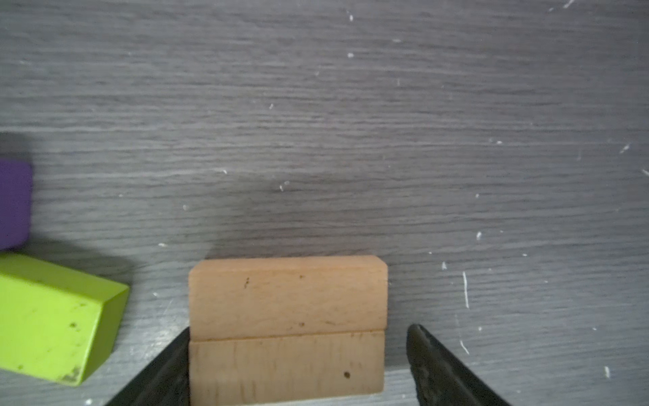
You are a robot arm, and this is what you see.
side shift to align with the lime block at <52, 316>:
Left by 8.7cm.
